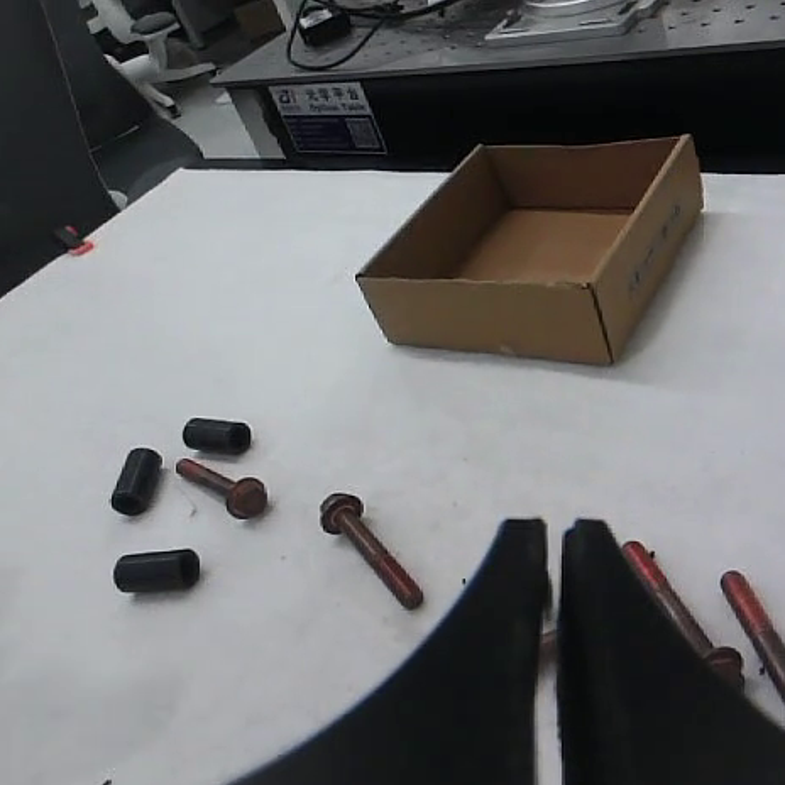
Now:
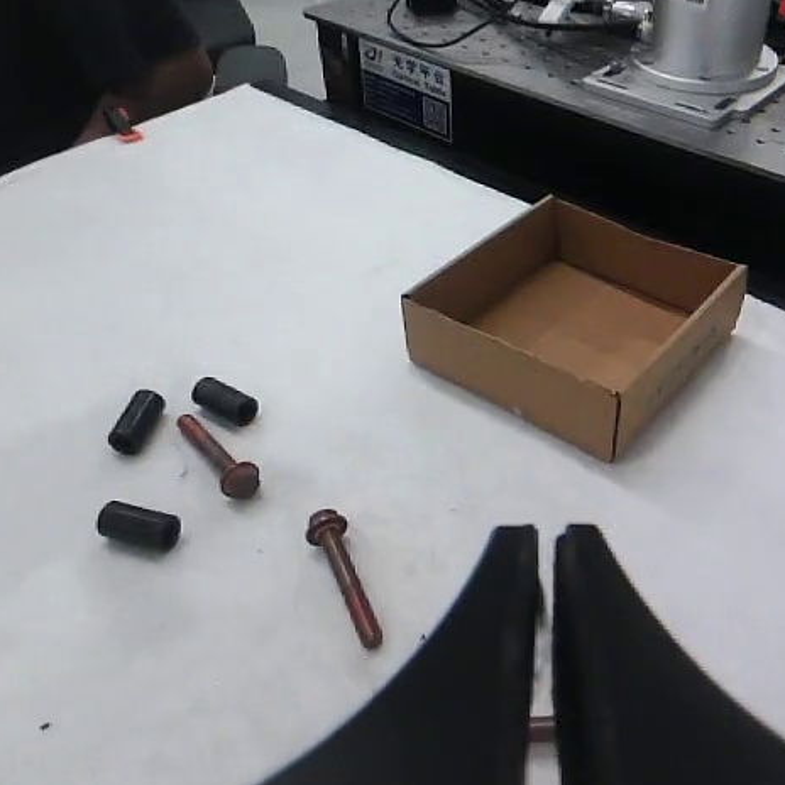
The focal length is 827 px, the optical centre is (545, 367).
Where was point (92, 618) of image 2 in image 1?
[131, 670]
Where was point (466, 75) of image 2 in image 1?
[374, 78]
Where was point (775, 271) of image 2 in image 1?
[729, 147]
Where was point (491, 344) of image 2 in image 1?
[453, 288]
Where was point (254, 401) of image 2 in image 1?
[243, 425]
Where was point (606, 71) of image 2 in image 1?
[505, 24]
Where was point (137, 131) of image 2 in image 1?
[88, 241]
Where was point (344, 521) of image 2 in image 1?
[356, 501]
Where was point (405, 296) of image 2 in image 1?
[359, 276]
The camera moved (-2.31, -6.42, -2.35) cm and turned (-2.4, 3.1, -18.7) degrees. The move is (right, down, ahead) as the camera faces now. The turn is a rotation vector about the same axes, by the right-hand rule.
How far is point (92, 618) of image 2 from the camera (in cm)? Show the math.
Match in image 1: (131, 670)
Lens distortion: small
Corrected for the turn = (131, 670) rotated by (2.4, -3.1, 18.7) degrees = (7, 483)
Parallax in y = 483 - 618 = -135 px
Pixels from centre = 483 - 367 = 116 px
Depth = (focal length · move down - pixels from centre · move ahead) / parallax = (827 · (-6.42) - 116 · (-2.35)) / (-135) = (-5309.34 - (-272.6)) / (-135) = -5036.74 / (-135) = 37.3 cm
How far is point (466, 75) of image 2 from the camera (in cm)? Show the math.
Match in image 1: (374, 78)
Lens distortion: small
Corrected for the turn = (374, 78) rotated by (2.4, -3.1, 18.7) degrees = (435, -12)
Parallax in y = -12 - 75 = -87 px
Pixels from centre = -12 - 367 = -379 px
Depth = (focal length · move down - pixels from centre · move ahead) / parallax = (827 · (-6.42) - (-379) · (-2.35)) / (-87) = (-5309.34 - 890.65) / (-87) = -6199.99 / (-87) = 71.3 cm
